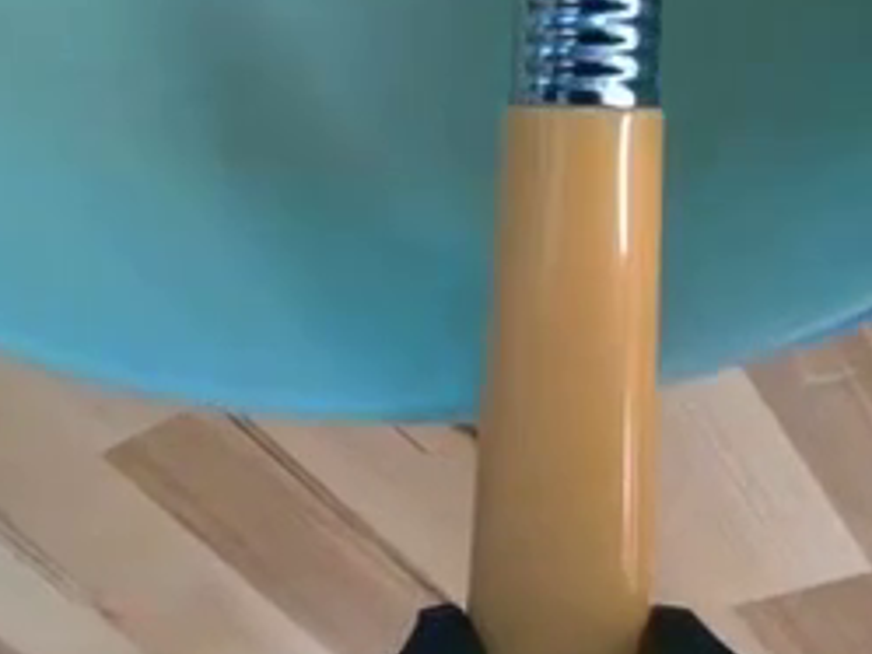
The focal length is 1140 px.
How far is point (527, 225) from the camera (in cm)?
9.3
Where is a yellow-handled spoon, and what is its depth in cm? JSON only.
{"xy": [576, 333], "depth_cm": 9.3}
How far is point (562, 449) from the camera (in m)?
0.095
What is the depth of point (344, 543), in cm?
25.4
